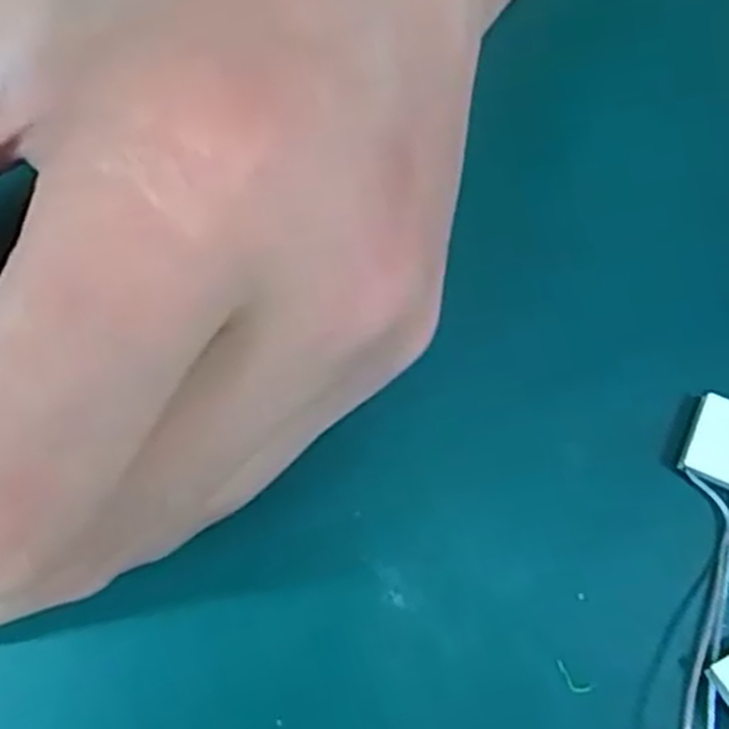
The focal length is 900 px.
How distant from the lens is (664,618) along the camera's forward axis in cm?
16.7

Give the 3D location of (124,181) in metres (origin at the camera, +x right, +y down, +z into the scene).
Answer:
(-0.025, -0.019, 0.092)

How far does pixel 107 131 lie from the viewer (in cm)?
9.3

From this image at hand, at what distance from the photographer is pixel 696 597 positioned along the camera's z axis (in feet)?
0.549

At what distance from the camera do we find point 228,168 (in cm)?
9.4

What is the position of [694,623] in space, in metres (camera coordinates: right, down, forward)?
(0.059, 0.046, 0.165)

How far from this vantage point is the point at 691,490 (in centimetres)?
17.2

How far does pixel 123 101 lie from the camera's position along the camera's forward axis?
0.095 meters

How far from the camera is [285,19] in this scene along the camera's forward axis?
0.105 metres

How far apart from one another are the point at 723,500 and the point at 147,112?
0.128m

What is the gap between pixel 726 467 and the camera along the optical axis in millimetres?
171

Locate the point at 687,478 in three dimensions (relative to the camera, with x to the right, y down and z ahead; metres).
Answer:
(0.059, 0.021, 0.172)

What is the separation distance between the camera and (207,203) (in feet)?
0.305
